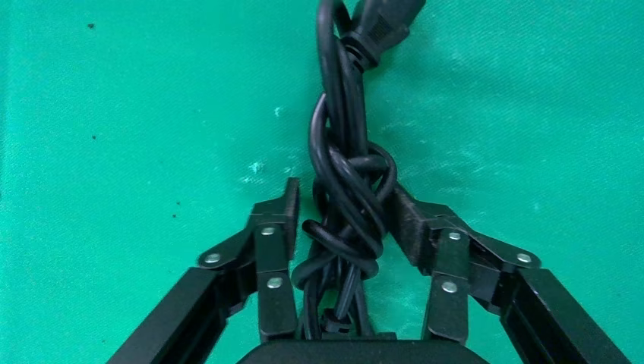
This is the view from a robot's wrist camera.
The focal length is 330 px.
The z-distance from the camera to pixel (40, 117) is 6.8in.
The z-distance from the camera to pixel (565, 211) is 6.5in.
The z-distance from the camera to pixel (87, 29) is 6.3in.
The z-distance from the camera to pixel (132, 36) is 6.3in.
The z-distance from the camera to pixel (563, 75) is 6.0in.
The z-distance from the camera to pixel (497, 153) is 6.4in.
